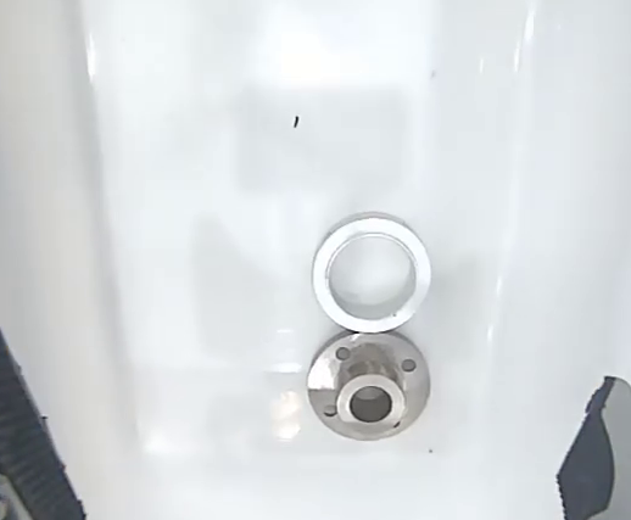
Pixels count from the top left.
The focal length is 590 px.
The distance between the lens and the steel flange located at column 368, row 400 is 257 millimetres.
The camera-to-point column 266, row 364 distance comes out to 270 millimetres.
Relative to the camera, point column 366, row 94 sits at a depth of 241 millimetres.
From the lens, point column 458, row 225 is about 253 millimetres away.
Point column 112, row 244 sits 256 millimetres from the camera.
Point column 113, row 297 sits 263 millimetres from the camera.
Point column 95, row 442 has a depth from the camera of 282 millimetres.
